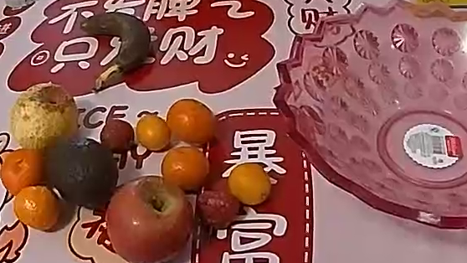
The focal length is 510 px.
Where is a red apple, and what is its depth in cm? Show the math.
Position in the image: (151, 220)
Edge pixels: (104, 221), (194, 221)
Apparent span = 194 - 104 = 90 px
Physical span ≈ 6.8 cm
Depth = focal length · physical span / apparent span = 510 · 6.8 / 90 = 38.5 cm
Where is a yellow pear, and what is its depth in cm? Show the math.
Position in the image: (43, 116)
Edge pixels: (11, 131), (75, 100)
Apparent span = √((75 - 11)² + (131 - 100)²) = 71 px
Physical span ≈ 6.9 cm
Depth = focal length · physical span / apparent span = 510 · 6.9 / 71 = 49.6 cm
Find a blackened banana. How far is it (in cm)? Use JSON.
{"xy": [137, 36], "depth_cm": 56.5}
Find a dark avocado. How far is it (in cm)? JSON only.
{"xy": [82, 172], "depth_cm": 41.0}
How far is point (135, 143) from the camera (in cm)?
48.5
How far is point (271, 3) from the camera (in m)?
0.618
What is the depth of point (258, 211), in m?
0.413
